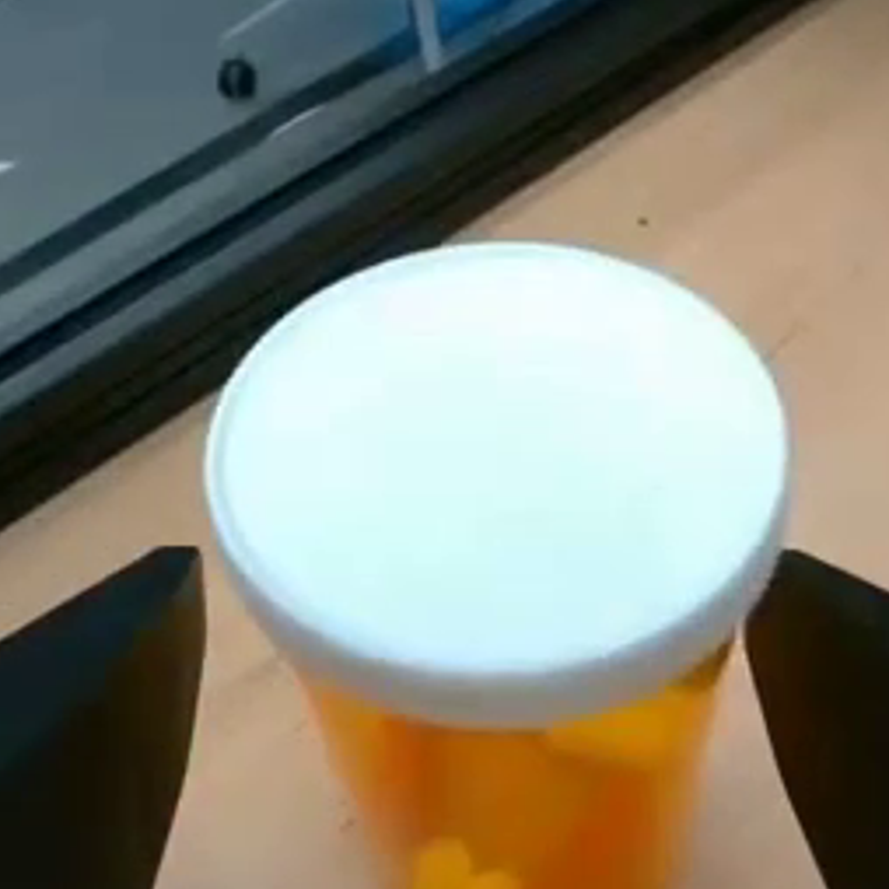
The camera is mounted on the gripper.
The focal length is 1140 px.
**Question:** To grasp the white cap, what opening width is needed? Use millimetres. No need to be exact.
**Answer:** Width-wise, the white cap comes in at 42 millimetres.

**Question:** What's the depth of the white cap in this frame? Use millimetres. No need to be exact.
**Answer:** The white cap has a depth from the camera of 85 millimetres.

